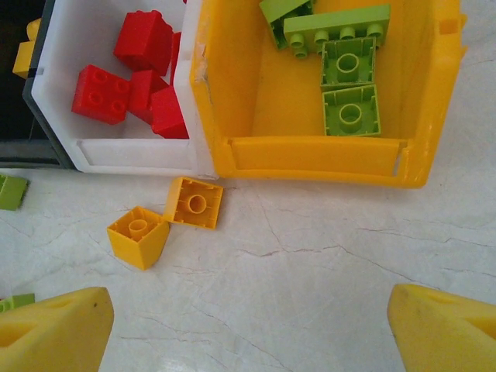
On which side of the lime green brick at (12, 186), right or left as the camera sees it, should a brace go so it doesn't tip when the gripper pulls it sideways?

Right

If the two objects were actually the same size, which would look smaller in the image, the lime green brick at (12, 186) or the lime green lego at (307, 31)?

The lime green brick

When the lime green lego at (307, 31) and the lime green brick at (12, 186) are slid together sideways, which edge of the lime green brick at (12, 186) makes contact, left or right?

Right

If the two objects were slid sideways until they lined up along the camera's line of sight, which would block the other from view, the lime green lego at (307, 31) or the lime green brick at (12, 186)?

The lime green lego

